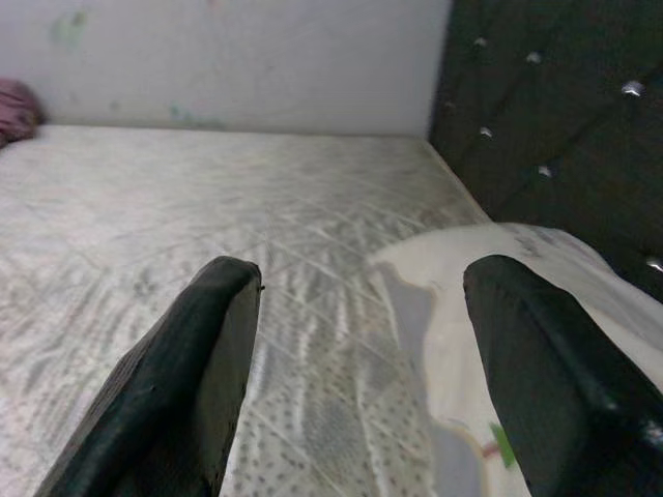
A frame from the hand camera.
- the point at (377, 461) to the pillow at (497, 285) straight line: 45 centimetres.
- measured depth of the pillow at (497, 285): 9 centimetres.
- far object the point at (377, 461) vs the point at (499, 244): The point at (499, 244).
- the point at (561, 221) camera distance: 70 centimetres.
